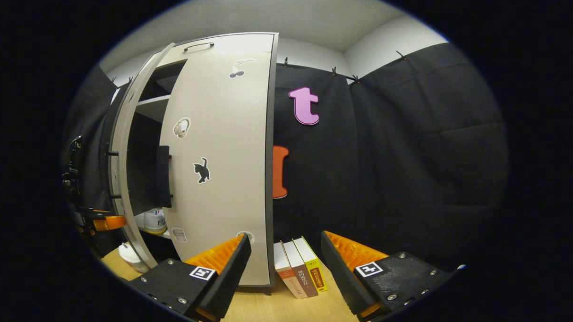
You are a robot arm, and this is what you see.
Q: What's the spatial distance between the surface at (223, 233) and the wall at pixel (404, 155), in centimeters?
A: 85.6 cm
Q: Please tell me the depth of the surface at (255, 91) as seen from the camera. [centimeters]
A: 30.9 cm
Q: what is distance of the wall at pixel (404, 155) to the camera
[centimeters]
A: 61.1 cm
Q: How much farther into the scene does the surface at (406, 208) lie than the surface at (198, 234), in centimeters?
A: 30.1 cm
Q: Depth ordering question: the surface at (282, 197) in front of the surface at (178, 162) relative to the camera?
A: No
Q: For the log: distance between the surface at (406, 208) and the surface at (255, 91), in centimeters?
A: 85.5 cm
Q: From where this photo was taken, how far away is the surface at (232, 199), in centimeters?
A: 27.9 cm
